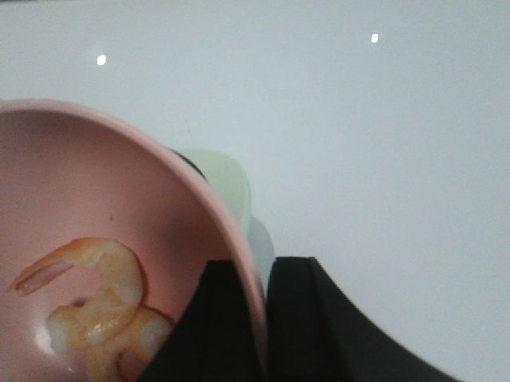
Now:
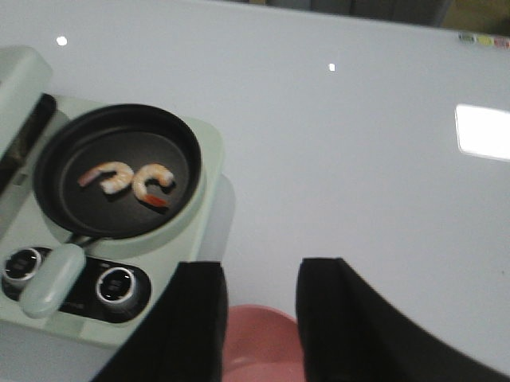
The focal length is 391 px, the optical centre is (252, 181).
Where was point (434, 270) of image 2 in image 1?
out of view
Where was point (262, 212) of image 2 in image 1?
hidden
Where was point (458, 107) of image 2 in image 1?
out of view
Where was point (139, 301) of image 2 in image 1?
out of view
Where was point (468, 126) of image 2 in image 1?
out of view
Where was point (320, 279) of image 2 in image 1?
on the gripper
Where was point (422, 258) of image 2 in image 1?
out of view
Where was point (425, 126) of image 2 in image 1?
out of view
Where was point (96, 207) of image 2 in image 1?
hidden
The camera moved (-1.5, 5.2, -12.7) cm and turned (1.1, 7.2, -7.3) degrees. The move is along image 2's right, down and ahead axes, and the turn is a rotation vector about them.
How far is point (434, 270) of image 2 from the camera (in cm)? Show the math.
Match in image 1: out of view, so can't triangulate
Depth by eye ≈ 42.5 cm
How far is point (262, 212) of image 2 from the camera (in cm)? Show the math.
Match in image 1: hidden, so can't triangulate
Depth by eye ≈ 46.2 cm
